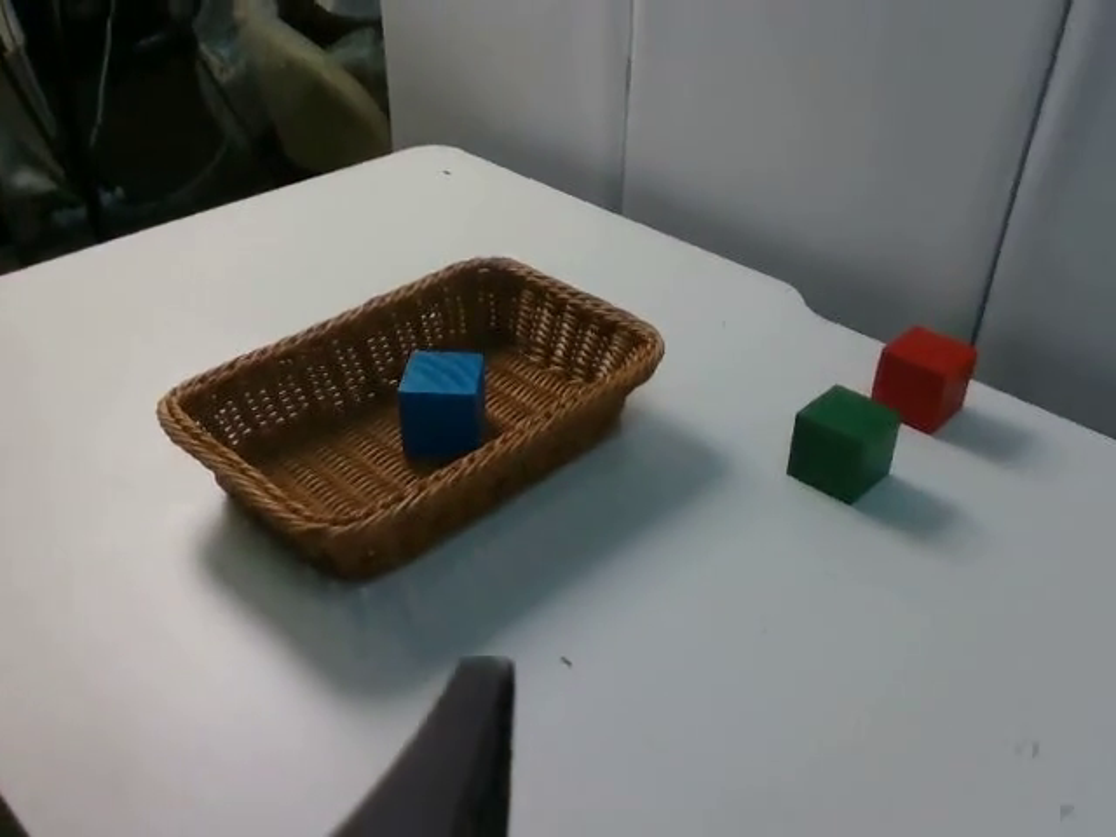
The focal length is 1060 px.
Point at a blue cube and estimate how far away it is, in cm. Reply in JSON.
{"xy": [443, 403], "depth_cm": 67.3}
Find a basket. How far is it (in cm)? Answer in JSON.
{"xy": [347, 548], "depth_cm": 57.7}
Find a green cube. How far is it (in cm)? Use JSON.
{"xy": [846, 443], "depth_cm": 66.6}
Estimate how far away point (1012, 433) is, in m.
0.756
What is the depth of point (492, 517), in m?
0.672
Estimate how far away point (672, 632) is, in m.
0.593
